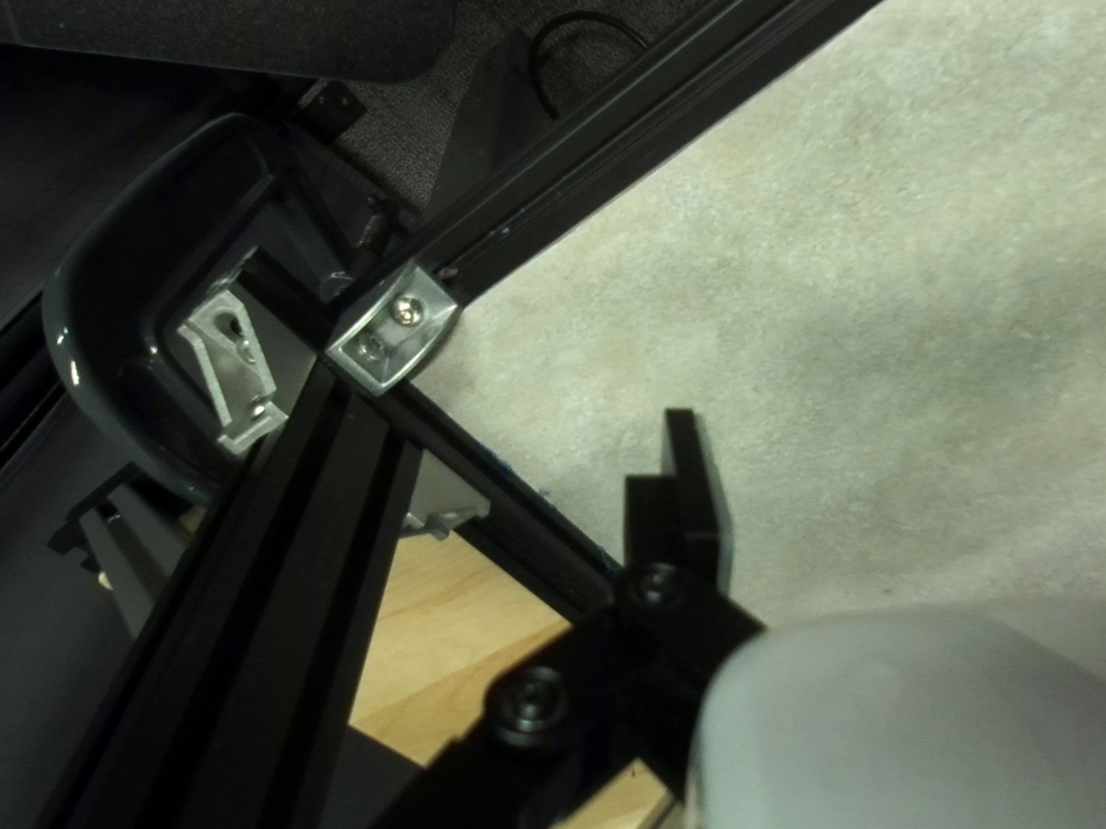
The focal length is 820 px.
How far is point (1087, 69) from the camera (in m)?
0.19
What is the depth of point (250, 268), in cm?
20.8
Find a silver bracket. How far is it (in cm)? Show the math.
Position in the image: (394, 323)
Opposite edges: (346, 371), (438, 286)
Apparent size = √((438 - 346)² + (371 - 286)²) = 125 px
Actual size ≈ 3.4 cm
Distance from the camera = focal length × actual size / apparent size = 820 × 3.4 / 125 = 22.3 cm
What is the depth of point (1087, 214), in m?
0.22
